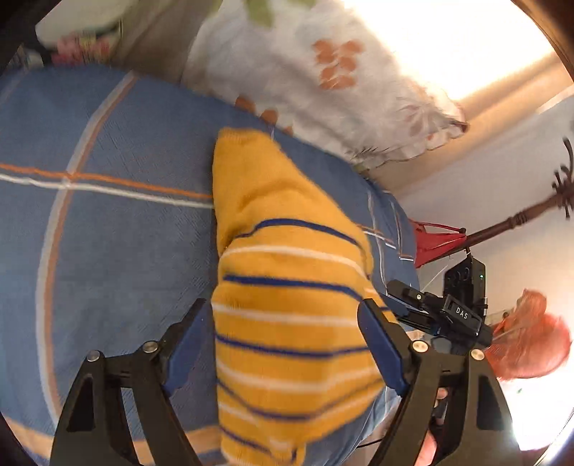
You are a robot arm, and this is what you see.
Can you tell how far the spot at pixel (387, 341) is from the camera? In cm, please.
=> 7.6
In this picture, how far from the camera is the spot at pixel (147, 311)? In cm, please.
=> 14.0
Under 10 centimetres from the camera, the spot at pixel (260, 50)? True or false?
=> False.
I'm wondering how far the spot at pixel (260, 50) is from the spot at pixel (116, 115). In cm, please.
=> 16.3
